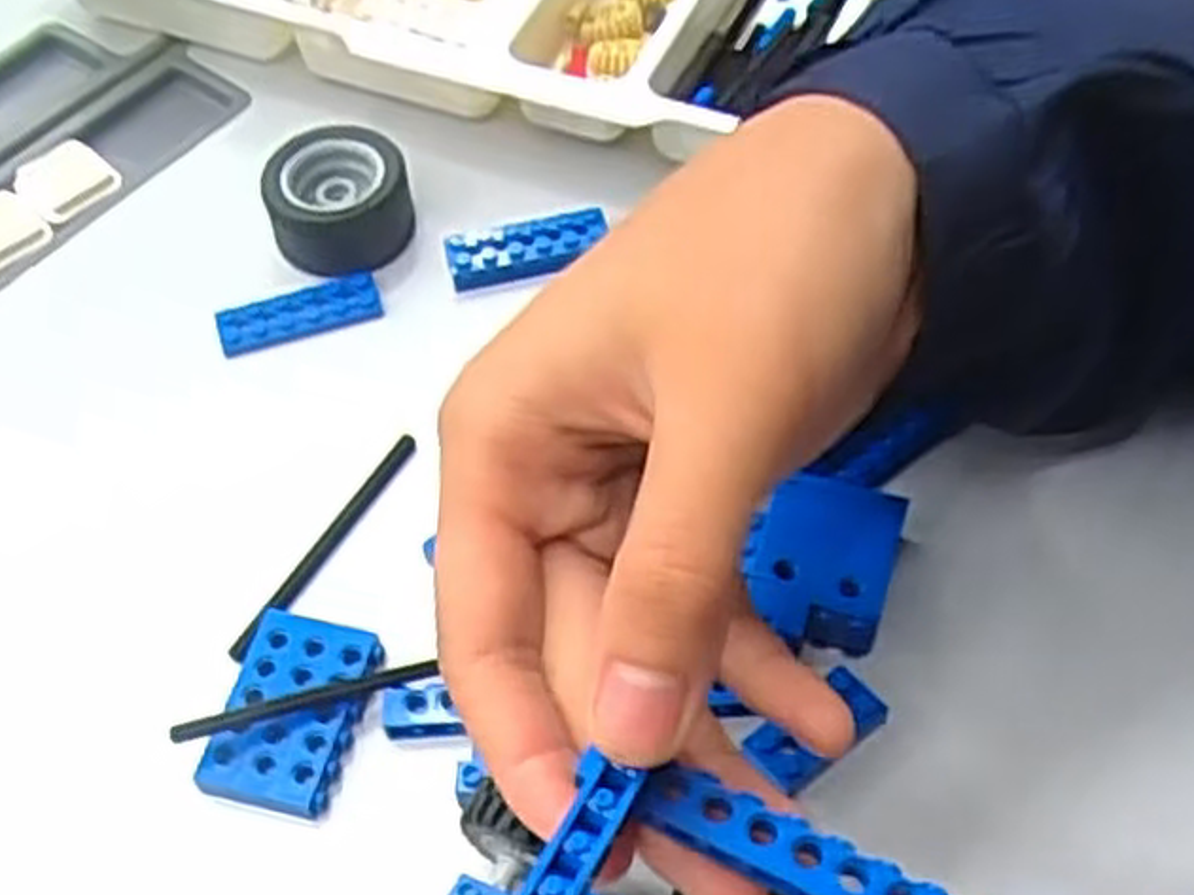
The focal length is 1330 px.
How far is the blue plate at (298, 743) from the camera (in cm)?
31.7
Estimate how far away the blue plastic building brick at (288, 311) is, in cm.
39.1
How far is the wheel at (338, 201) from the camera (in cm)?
39.8
